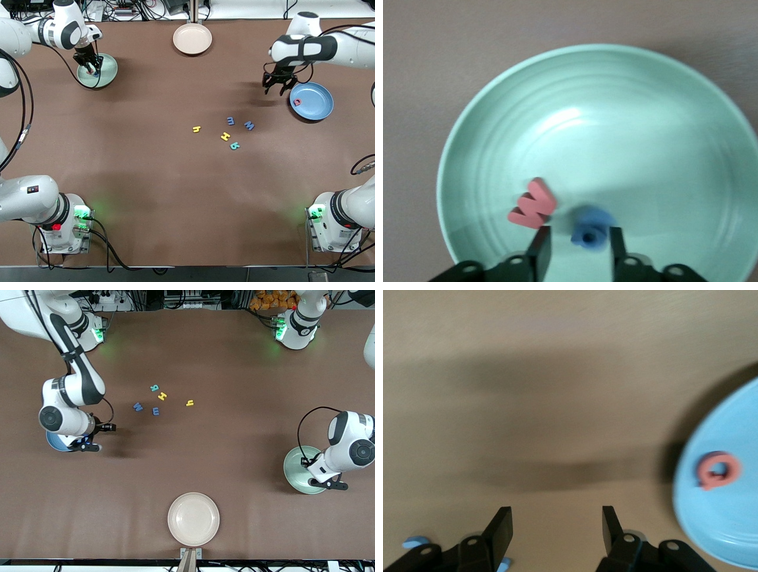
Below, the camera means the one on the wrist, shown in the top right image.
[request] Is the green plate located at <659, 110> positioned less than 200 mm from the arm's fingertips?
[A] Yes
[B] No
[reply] A
